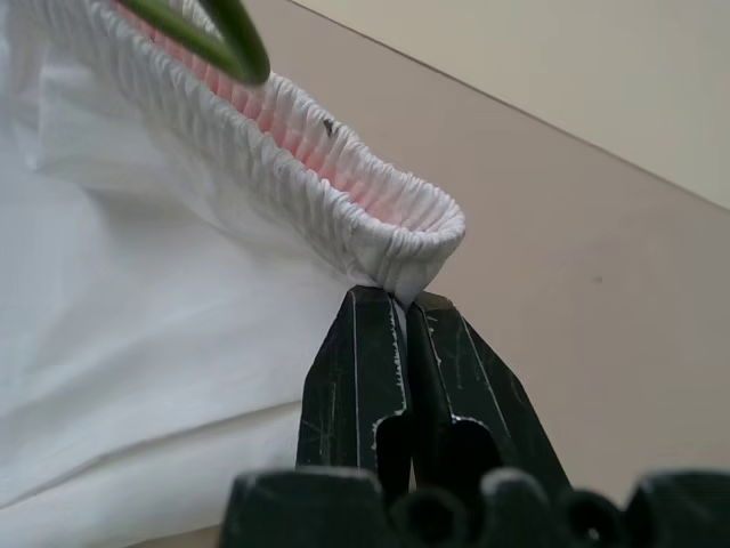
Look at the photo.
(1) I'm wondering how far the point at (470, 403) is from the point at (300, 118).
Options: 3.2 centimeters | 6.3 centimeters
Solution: 6.3 centimeters
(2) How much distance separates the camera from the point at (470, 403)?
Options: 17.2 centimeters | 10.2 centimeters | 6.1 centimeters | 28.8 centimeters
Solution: 6.1 centimeters
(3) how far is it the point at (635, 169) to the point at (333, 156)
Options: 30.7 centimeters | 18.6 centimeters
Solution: 18.6 centimeters
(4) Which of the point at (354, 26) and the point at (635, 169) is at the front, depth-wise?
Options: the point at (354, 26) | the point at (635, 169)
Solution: the point at (635, 169)
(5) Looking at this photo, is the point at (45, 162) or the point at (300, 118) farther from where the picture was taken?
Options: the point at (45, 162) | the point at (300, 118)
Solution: the point at (45, 162)
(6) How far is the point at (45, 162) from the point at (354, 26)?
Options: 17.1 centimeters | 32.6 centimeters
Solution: 17.1 centimeters
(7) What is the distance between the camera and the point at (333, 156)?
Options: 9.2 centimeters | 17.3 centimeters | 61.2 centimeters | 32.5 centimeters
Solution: 9.2 centimeters
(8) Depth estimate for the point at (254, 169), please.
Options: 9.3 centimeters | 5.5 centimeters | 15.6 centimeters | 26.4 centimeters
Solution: 9.3 centimeters
